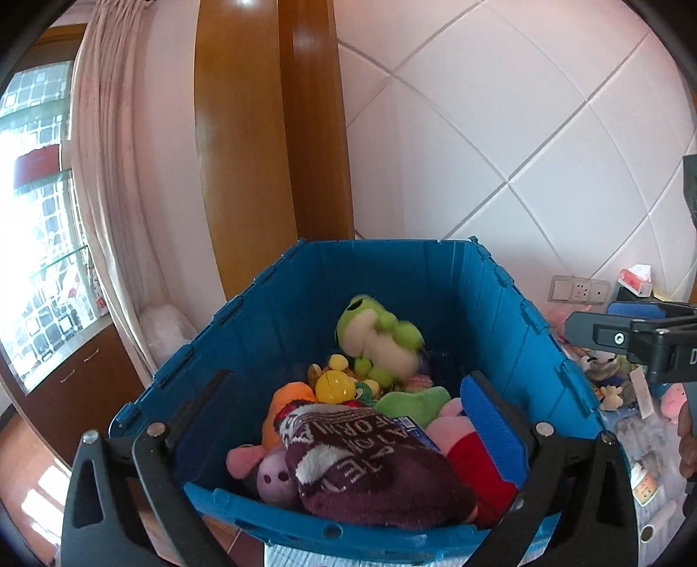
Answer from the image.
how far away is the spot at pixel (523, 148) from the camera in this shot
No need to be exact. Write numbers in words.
Five hundred twenty-two millimetres.
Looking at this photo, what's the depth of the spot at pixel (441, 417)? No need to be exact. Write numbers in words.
Two hundred seventy-six millimetres.
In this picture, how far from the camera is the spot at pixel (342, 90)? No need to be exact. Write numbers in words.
Five hundred forty-seven millimetres.
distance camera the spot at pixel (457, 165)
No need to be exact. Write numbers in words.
Six hundred five millimetres.
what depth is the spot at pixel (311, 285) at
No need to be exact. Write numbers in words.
Six hundred three millimetres.
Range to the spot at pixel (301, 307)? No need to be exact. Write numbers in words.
Five hundred forty-five millimetres.
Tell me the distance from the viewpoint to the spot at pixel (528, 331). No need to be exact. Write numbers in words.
Two hundred fifty-nine millimetres.
